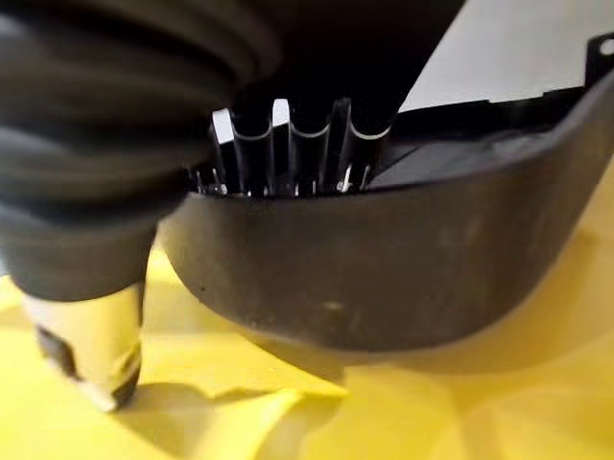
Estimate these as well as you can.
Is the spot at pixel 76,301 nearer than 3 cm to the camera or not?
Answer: no
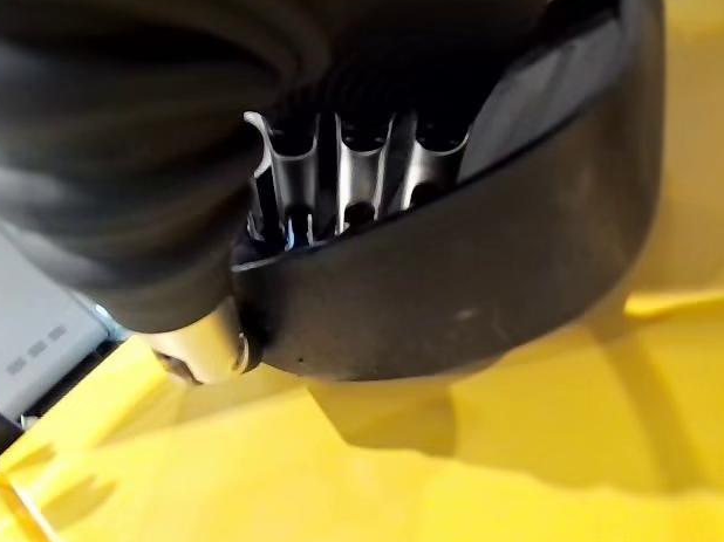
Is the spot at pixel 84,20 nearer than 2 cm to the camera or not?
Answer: no
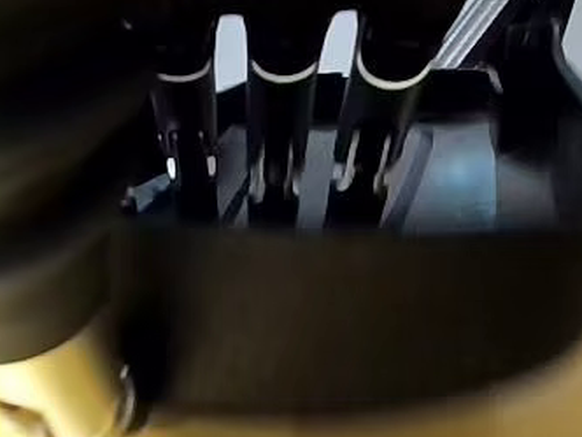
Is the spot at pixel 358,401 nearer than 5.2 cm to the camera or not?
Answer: no
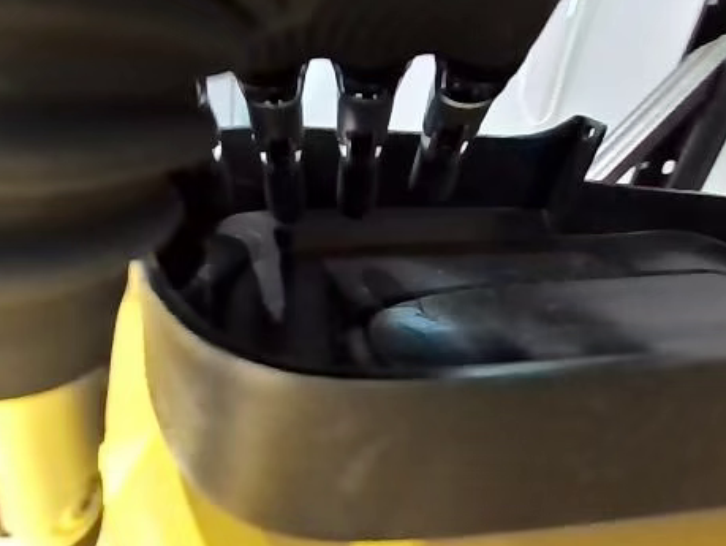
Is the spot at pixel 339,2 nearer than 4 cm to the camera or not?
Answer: no
